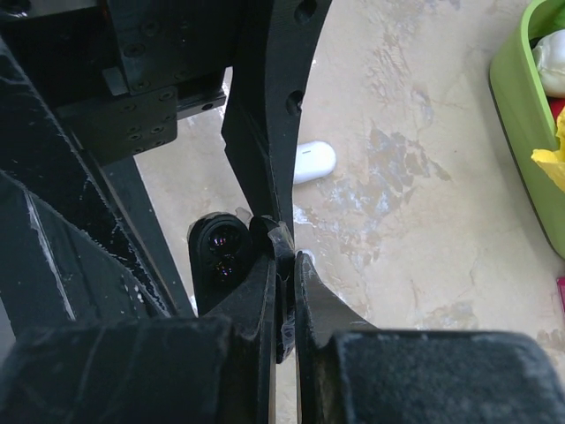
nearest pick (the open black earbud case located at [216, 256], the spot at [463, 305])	the open black earbud case located at [216, 256]
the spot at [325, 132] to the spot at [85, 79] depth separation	291 mm
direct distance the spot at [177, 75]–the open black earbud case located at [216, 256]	70 mm
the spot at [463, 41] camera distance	454 mm
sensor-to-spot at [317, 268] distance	381 mm
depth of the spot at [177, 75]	121 mm
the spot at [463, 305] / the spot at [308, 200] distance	225 mm
